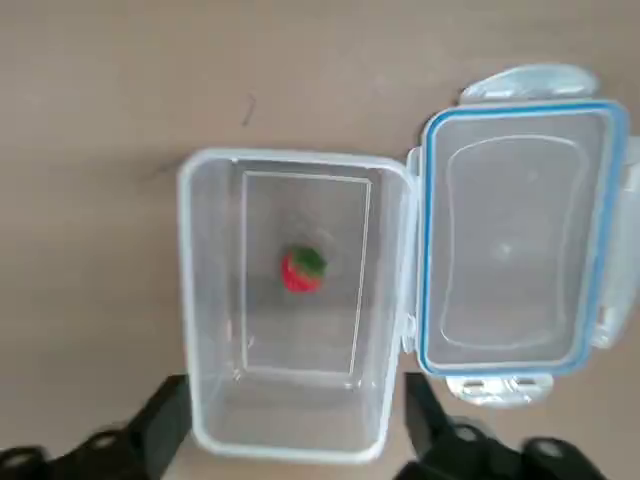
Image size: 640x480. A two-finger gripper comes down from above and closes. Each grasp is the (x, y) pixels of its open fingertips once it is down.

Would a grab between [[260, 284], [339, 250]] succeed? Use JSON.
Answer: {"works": false, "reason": "blocked"}

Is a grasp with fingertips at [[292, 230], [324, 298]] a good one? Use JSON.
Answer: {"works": true}

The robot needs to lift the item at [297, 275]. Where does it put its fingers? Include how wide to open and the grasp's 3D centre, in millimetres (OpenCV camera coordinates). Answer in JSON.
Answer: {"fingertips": [[270, 258], [338, 275]], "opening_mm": 52, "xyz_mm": [-13, 19, 293]}

